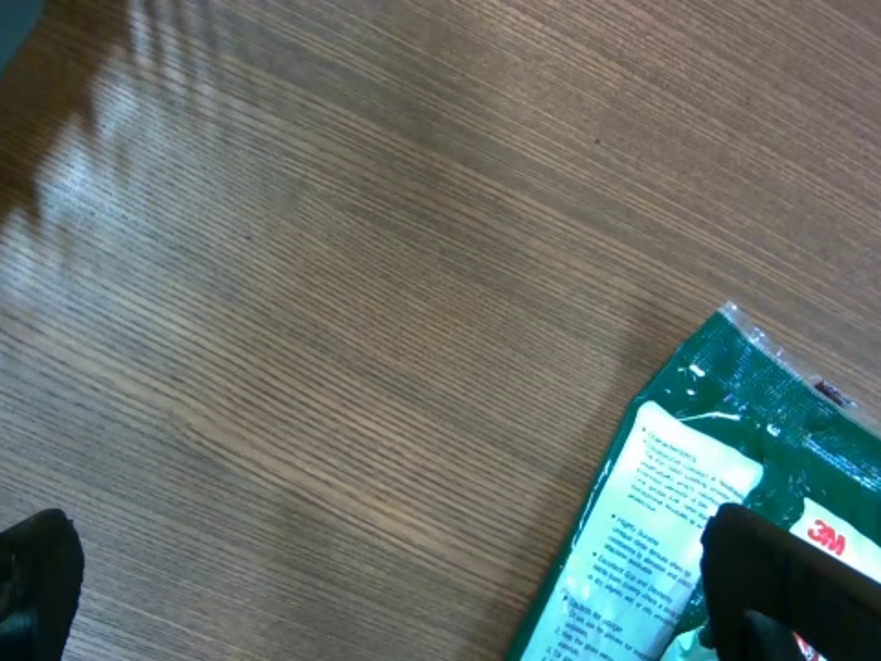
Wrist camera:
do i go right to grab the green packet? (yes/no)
yes

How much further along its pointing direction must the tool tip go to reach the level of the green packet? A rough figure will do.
115 millimeters

